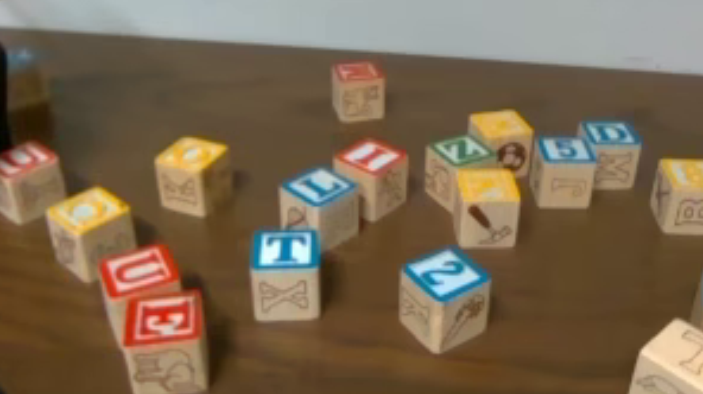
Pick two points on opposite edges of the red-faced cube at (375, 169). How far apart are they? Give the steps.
True span ≈ 3.9 cm
Edges: (360, 143), (395, 204)
Span in the image = √((395 − 360)² + (204 − 143)²) = 70 px
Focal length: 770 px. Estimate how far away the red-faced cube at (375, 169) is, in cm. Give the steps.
Distance from the camera = focal length × true span / span in the image = 770 × 3.9 / 70 = 42.9 cm
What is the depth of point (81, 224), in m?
0.364
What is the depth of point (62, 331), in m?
0.347
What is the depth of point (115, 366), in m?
0.329
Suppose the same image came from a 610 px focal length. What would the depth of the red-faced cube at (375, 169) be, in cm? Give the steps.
Distance from the camera = focal length × true span / span in the image = 610 × 3.9 / 70 = 34.0 cm
